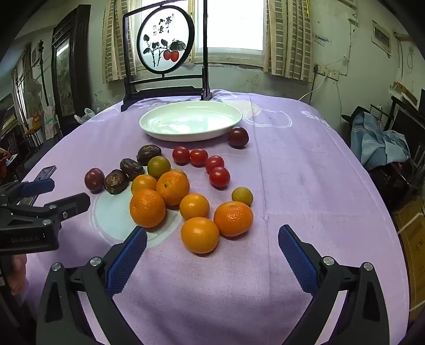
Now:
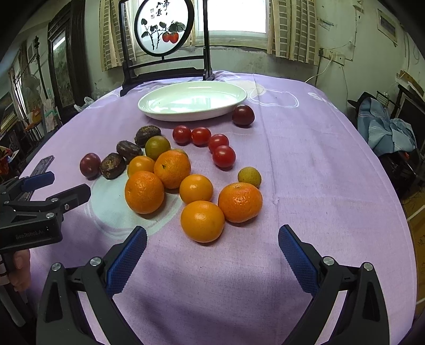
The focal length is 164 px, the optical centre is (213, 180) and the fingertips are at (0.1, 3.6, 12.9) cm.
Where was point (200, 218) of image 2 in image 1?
[198, 232]
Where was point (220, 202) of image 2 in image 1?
[215, 219]
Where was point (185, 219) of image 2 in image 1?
[185, 233]
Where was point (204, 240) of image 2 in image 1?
[201, 251]
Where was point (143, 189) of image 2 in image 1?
[148, 206]
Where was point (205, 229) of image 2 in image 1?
[202, 242]
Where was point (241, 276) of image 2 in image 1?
[234, 283]
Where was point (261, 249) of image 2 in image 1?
[252, 260]
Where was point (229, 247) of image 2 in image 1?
[223, 258]
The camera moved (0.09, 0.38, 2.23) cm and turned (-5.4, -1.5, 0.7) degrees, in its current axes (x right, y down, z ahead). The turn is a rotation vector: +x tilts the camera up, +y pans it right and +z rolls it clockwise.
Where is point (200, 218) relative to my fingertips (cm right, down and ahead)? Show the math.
Same point in image 1: (198, 232)
Lens distortion: small
Corrected for the turn = (198, 232) rotated by (5.4, 1.5, -0.7) degrees = (203, 215)
Shift in x = 203 − 200 = 3 px, too small to triangulate
Depth ≈ 13.2 cm
Right of the camera = (x − centre x) × depth ÷ focal length = (200 − 213) × 13.2 ÷ 164 = -1.0 cm
Down from the camera = (y − centre y) × depth ÷ focal length = (218 − 180) × 13.2 ÷ 164 = 3.1 cm
Offset = (right, down, depth) − fingertips = (-1.0, 3.1, 13.2) − (0.1, 3.6, 12.9) = (-1.1, -0.5, 0.3) cm
Would the fingertips close on that exact spot? yes
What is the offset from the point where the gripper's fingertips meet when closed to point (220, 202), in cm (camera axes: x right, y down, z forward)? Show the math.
Same point in image 1: (215, 219)
Lens distortion: small
Corrected for the turn = (215, 219) rotated by (5.4, 1.5, -0.7) degrees = (220, 203)
Shift in y = 203 − 202 = 1 px, too small to triangulate
Depth ≈ 15.4 cm
Right of the camera = (x − centre x) × depth ÷ focal length = (220 − 213) × 15.4 ÷ 164 = 0.7 cm
Down from the camera = (y − centre y) × depth ÷ focal length = (202 − 180) × 15.4 ÷ 164 = 2.1 cm
Offset = (right, down, depth) − fingertips = (0.7, 2.1, 15.4) − (0.1, 3.6, 12.9) = (0.6, -1.5, 2.5) cm
Would the fingertips close on that exact spot? no
